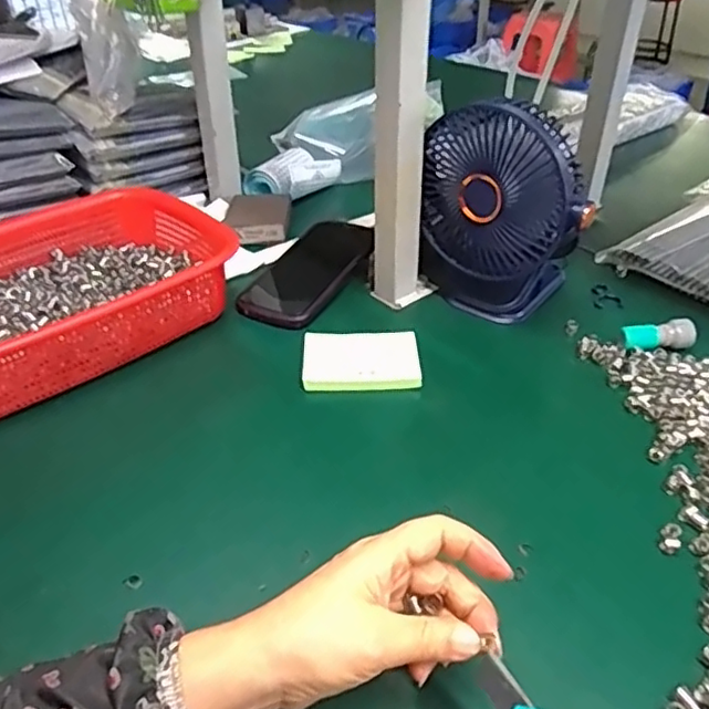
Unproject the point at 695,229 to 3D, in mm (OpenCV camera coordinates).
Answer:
(389, -142, 764)

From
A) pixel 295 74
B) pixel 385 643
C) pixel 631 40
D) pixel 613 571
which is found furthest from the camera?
pixel 295 74

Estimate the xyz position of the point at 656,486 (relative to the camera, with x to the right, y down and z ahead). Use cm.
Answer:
(20.8, 9.1, 45.9)

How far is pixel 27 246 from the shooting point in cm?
65.6

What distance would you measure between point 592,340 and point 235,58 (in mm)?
1426

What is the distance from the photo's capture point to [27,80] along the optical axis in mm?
751

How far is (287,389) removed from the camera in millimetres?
548

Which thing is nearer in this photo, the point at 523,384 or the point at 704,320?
the point at 523,384

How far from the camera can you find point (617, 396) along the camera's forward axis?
0.542 meters

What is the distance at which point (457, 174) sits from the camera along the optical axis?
58.9 centimetres

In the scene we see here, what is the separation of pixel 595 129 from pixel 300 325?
0.436 m

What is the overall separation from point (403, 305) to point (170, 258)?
0.771 feet

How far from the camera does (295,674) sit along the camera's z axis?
284 mm

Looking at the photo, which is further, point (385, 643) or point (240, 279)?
point (240, 279)

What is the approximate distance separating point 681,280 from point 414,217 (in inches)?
11.24

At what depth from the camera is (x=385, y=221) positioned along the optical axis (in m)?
0.608

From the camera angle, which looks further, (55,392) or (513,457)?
(55,392)

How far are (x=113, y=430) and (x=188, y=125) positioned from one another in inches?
17.34

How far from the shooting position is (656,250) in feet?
2.327

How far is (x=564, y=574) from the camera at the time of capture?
40.4 centimetres

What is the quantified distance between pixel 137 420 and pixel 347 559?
0.271 metres

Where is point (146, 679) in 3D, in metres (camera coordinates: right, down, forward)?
(-0.087, 0.137, 0.280)

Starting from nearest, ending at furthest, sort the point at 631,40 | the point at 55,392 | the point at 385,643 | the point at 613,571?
the point at 385,643 → the point at 613,571 → the point at 55,392 → the point at 631,40
